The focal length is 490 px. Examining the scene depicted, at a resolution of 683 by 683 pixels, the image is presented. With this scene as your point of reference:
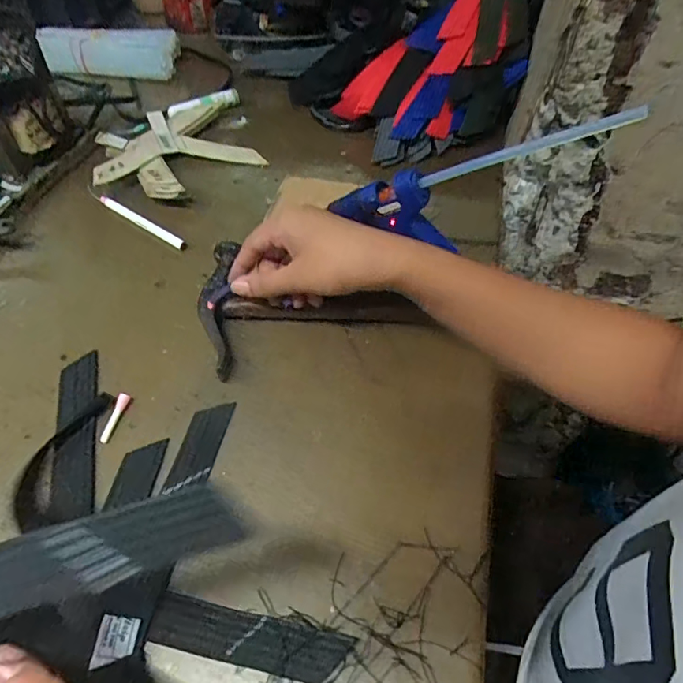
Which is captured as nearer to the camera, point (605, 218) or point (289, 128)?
point (605, 218)

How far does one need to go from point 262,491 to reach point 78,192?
0.375 m

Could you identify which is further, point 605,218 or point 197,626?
point 605,218

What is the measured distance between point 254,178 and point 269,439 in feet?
1.013

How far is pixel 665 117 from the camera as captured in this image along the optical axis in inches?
13.79

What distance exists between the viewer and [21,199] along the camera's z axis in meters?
0.480

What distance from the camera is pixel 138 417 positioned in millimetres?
354

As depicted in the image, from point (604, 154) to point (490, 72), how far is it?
0.696ft

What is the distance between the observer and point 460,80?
1.750ft

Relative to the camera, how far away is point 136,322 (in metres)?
0.408

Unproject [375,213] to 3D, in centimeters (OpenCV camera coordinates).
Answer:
(2.7, -10.3, 39.5)

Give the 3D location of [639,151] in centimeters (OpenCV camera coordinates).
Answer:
(22.5, -14.4, 37.2)

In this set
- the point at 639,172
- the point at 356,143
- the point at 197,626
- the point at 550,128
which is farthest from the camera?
the point at 356,143

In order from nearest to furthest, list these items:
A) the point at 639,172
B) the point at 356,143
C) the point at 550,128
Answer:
the point at 639,172 < the point at 550,128 < the point at 356,143

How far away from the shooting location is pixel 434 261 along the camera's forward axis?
32.7 cm

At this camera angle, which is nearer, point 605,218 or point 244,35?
point 605,218

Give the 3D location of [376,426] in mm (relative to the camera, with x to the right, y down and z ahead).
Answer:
(25, 61, 356)

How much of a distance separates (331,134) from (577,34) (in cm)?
28.7

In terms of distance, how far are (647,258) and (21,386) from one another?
0.532m

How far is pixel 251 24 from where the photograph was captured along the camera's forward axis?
0.656 metres

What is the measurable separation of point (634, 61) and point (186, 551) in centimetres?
43.1

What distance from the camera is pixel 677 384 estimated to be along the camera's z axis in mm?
292

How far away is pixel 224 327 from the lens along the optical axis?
0.401 meters
